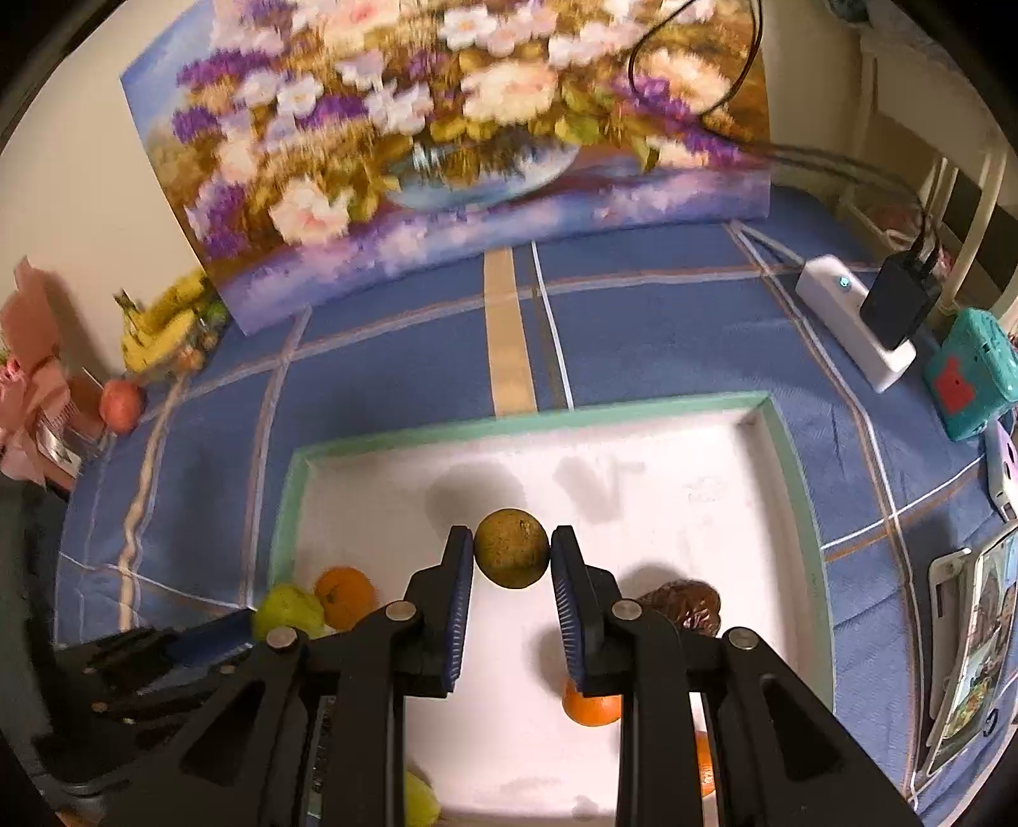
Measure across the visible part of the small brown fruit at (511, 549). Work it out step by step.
Physical size ≈ 2.8 cm
Edges: (511, 508), (511, 590)
Size in pixels = 590 - 508 = 82 px
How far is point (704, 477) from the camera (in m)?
0.192
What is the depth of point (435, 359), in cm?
26.6
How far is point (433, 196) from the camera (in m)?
0.279
